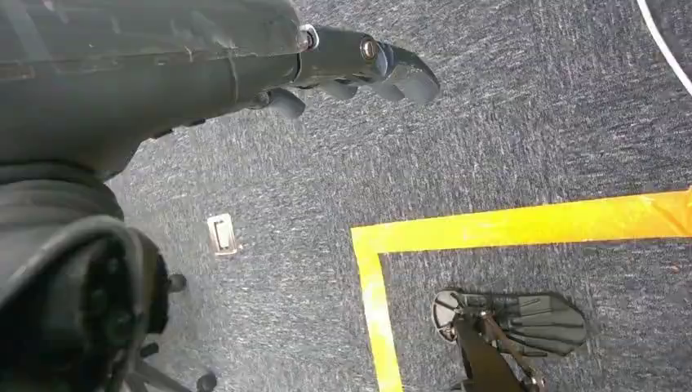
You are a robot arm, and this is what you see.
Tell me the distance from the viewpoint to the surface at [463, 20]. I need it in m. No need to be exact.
0.49

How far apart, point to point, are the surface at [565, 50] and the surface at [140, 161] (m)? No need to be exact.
1.08

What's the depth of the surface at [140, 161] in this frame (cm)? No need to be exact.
103

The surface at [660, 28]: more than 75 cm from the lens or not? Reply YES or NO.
NO

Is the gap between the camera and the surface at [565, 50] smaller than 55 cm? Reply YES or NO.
YES

